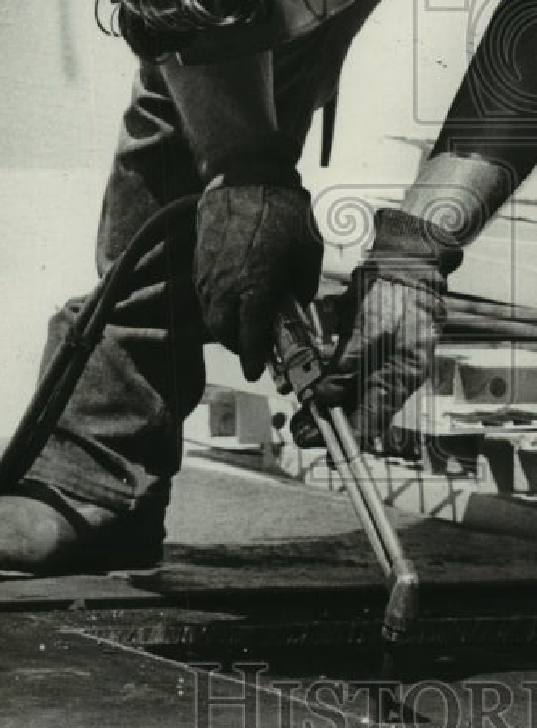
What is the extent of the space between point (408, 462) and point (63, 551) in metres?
0.62

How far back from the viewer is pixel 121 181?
3355mm

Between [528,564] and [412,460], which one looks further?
[528,564]

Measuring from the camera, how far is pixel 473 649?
3.04 m

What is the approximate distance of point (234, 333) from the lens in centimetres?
258

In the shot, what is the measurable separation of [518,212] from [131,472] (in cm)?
163

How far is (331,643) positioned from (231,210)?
0.74 meters

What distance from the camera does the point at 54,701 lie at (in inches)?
101

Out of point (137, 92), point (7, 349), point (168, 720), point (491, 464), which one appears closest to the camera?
point (168, 720)

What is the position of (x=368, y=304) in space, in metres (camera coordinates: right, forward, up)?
(0.11, 2.48, 0.06)

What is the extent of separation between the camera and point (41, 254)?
5.14 metres

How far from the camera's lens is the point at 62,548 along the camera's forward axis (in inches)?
132

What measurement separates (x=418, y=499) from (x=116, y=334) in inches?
53.3

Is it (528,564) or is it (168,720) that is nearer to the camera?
(168,720)

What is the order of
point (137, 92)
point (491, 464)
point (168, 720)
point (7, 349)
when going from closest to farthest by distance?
1. point (168, 720)
2. point (137, 92)
3. point (491, 464)
4. point (7, 349)

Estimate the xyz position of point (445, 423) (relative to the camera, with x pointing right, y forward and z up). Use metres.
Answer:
(0.32, 4.16, -0.11)

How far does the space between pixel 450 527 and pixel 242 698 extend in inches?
53.1

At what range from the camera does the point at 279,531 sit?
3828 mm

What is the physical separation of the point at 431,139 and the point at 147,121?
1.89 metres

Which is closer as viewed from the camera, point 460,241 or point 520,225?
point 460,241

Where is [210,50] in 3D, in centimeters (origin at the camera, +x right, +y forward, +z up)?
(-6, 253, 34)

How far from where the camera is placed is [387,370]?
2.48 m

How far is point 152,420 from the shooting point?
11.1 feet
